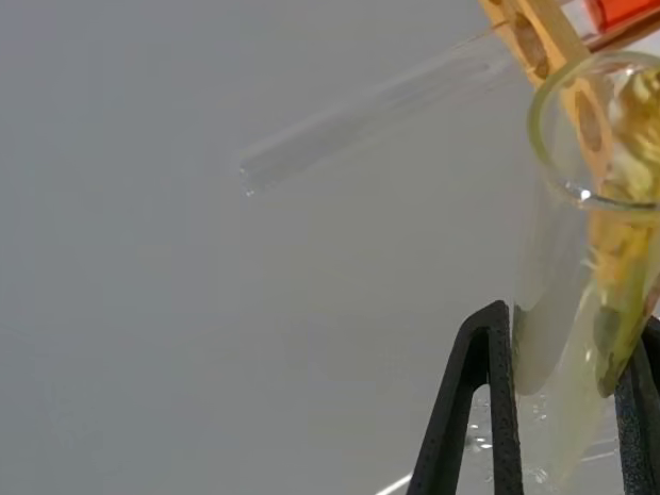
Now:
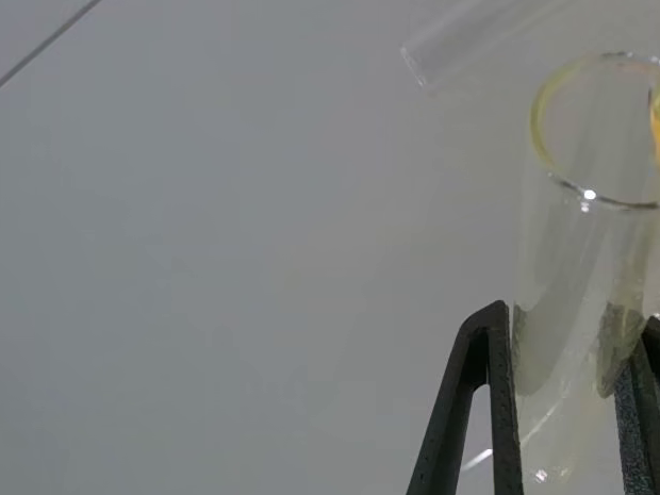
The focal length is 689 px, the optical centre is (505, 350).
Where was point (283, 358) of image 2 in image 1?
[93, 429]
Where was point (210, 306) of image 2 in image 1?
[11, 367]
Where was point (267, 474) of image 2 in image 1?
out of view
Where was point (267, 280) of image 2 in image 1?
[83, 345]
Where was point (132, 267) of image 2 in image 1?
out of view
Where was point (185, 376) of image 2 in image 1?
out of view
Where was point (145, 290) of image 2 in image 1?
out of view
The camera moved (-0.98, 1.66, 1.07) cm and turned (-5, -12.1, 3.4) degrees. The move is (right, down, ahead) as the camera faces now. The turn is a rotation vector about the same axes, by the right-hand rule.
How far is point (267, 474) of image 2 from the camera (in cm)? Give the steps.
Same point in image 1: out of view, so can't triangulate
Estimated depth ~ 44.7 cm
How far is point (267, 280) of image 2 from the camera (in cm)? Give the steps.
Same point in image 1: (83, 345)
Lens distortion: small
Without the rotation = (83, 345) rotated by (5, 12.1, -3.4) degrees = (260, 307)
Parallax in y = 307 - 280 = 27 px
Pixels from centre = 307 - 350 = -43 px
Depth = (focal length * move down - pixels from centre * move ahead) / parallax = (689 * 1.66 - (-43) * 1.07) / 27 = (1143.74 - (-46.01)) / 27 = 1189.75 / 27 = 44.1 cm
